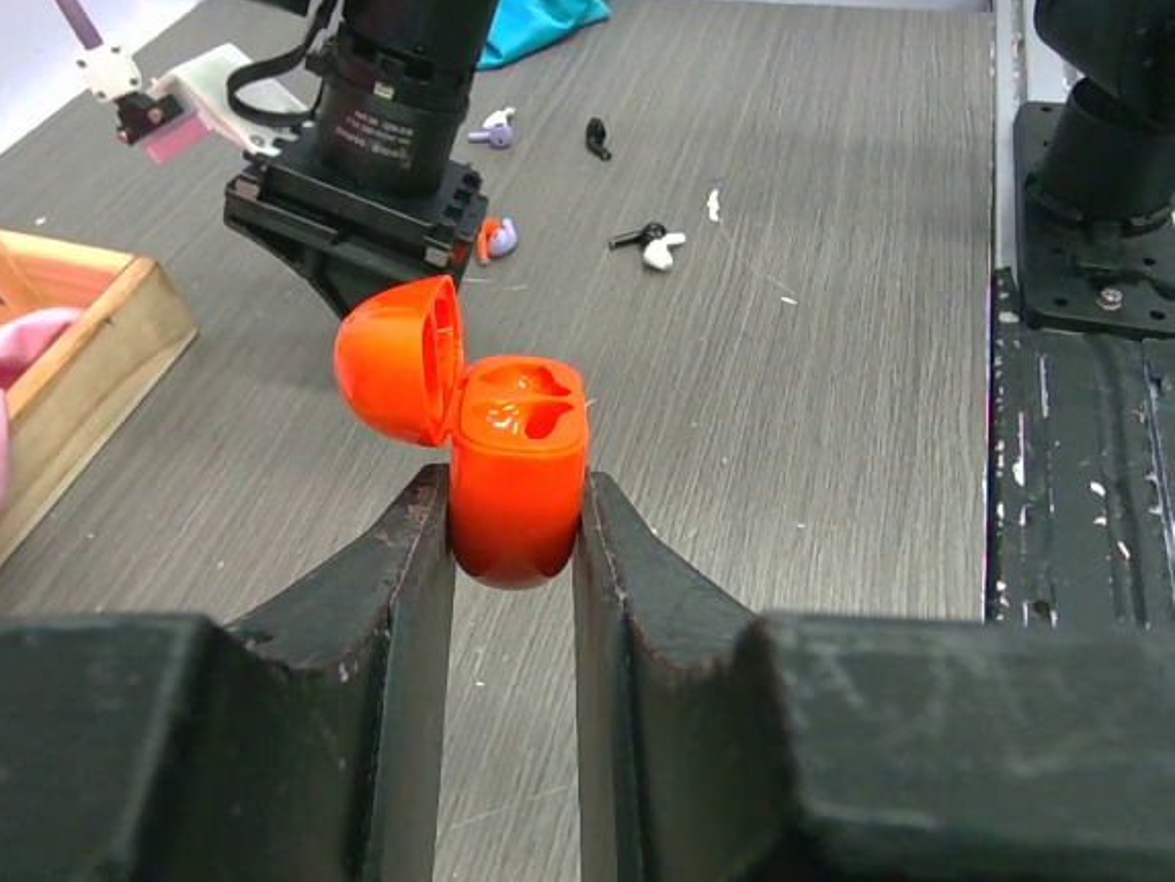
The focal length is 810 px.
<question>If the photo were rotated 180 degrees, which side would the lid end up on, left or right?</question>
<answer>Right</answer>
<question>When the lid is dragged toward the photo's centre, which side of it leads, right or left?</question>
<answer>Right</answer>
